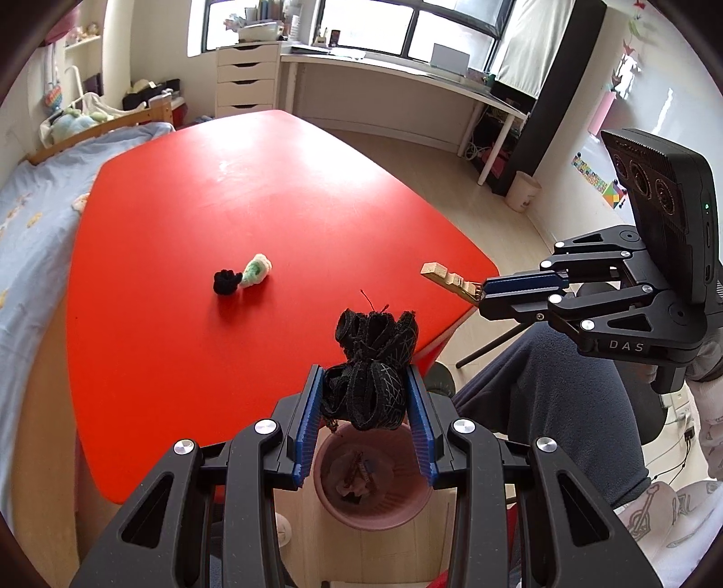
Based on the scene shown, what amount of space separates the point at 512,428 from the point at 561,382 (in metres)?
0.109

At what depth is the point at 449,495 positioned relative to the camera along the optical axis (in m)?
0.568

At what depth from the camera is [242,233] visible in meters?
0.295

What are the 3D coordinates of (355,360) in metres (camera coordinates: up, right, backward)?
(-0.021, -0.004, -0.105)

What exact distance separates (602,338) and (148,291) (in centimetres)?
36.7

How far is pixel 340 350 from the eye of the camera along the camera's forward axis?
234 millimetres

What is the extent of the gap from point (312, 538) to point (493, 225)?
1556mm

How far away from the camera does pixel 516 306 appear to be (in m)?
0.149

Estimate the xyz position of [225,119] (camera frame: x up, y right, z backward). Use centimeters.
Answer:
(48.1, -36.0, -52.9)

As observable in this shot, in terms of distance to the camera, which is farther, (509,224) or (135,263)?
(509,224)

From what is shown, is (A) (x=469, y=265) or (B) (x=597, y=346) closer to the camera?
(B) (x=597, y=346)

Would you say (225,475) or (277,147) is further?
(277,147)

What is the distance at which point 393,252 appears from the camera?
1.052ft

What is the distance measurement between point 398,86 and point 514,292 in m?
2.036

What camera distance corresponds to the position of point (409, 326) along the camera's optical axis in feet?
0.378

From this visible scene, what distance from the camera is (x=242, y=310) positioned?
0.238 m

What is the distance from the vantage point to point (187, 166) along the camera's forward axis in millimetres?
372

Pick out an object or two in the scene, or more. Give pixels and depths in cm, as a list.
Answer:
- black wad (226, 282): 23.0 cm
- white-green wad (256, 275): 24.7 cm
